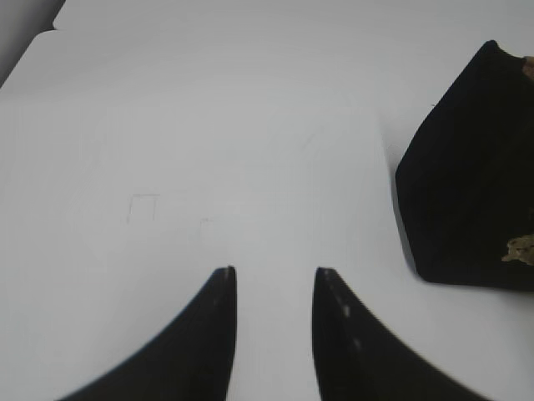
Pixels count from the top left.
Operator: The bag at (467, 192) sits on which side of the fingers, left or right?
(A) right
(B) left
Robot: A
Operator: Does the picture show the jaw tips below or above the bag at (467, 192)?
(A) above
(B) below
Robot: B
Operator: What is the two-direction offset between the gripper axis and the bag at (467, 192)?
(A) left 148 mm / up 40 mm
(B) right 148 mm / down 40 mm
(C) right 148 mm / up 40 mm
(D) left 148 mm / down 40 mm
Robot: B
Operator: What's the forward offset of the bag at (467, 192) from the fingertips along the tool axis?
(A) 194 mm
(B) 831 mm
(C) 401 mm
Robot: A
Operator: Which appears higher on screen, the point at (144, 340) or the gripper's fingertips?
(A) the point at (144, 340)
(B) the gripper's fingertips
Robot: B
